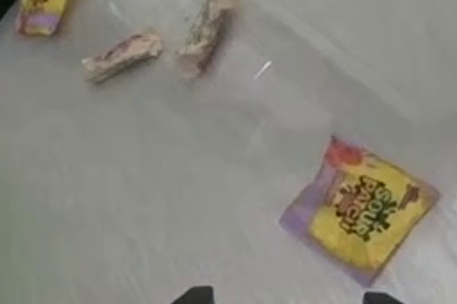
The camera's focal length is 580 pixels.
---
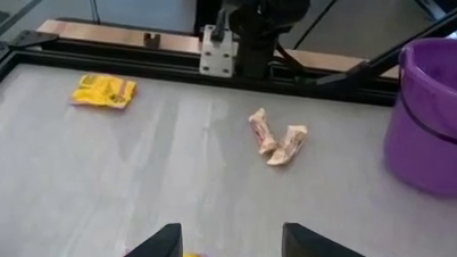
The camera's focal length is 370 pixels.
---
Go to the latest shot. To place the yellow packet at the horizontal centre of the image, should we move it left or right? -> right
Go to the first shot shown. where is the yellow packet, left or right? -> right
